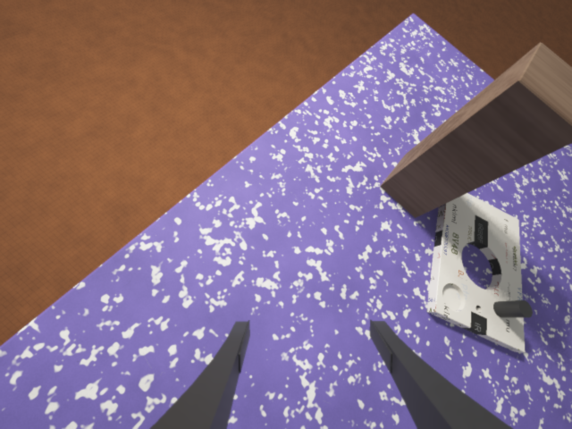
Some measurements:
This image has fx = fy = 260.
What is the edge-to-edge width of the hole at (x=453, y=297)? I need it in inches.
1in

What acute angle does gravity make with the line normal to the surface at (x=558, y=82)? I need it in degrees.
0°

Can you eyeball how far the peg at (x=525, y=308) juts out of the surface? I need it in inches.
1in

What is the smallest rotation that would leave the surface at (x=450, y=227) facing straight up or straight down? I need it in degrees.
0°

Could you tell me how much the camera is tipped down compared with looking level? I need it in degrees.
64°

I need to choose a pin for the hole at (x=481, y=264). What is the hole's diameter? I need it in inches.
2in

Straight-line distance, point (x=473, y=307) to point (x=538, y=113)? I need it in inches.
7in

